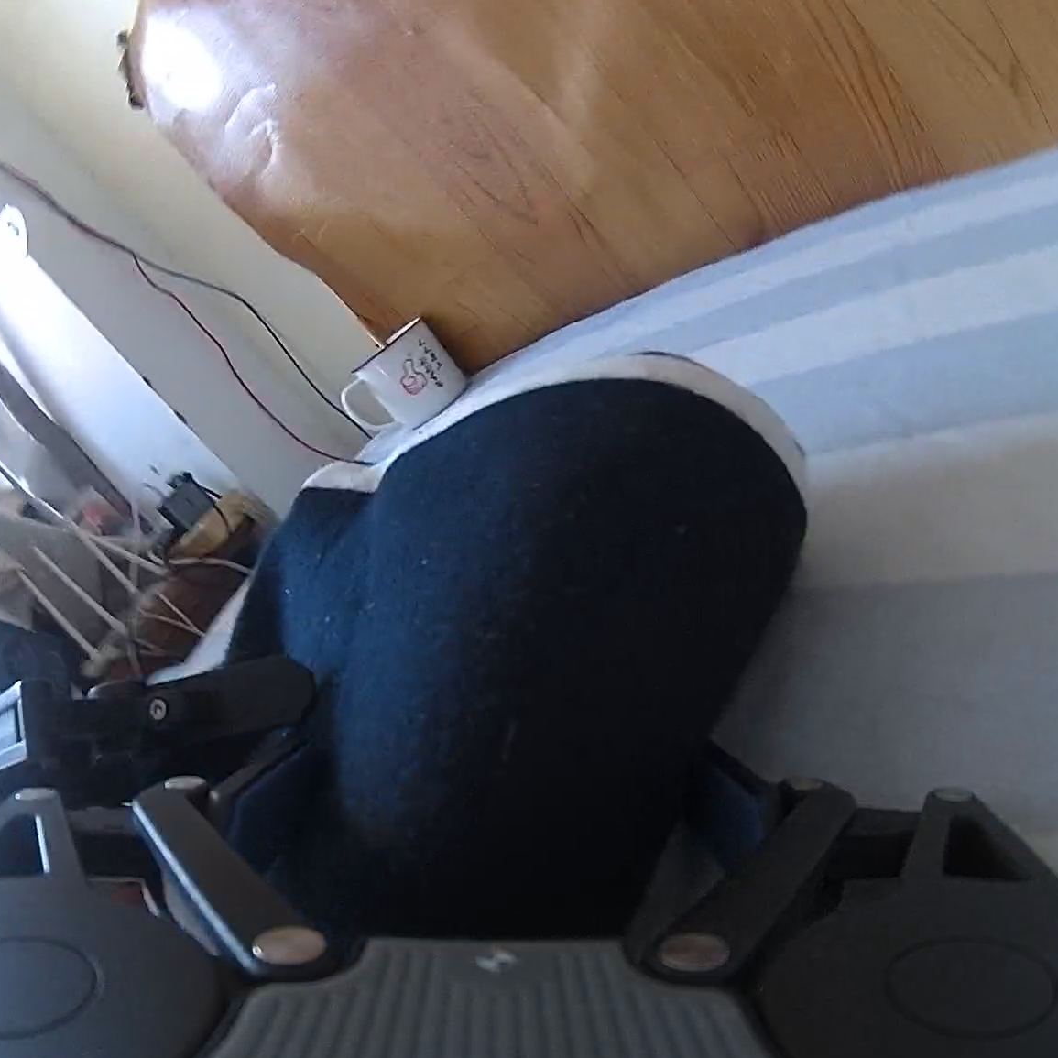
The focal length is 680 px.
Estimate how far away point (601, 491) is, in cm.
13.0
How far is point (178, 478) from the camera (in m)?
0.78
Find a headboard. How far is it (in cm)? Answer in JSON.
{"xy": [599, 138], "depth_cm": 40.8}
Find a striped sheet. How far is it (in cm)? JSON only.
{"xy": [1011, 459], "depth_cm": 13.8}
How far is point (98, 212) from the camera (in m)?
0.67
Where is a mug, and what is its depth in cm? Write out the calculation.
Pixel: (407, 386)
Edges: (356, 422), (445, 351)
Apparent span = √((445 - 356)² + (422 - 351)²) = 114 px
Real span ≈ 11.5 cm
Distance = focal length · real span / apparent span = 680 · 11.5 / 114 = 68.6 cm
